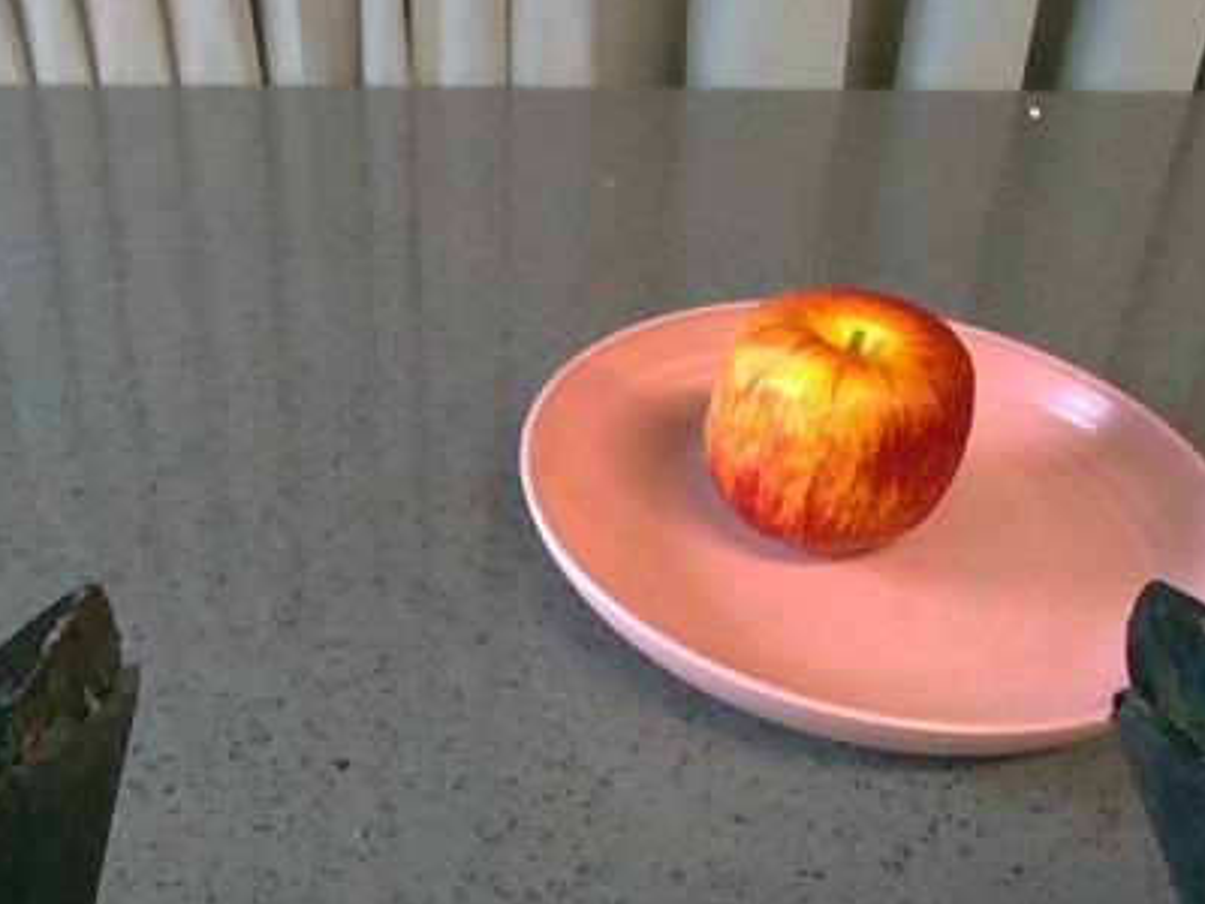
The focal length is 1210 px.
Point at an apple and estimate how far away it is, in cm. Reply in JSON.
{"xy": [838, 420], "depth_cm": 30.2}
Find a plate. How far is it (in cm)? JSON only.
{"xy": [1040, 631], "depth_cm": 31.3}
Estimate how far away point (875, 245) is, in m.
0.533
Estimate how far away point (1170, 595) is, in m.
0.094
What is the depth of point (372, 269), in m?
0.505
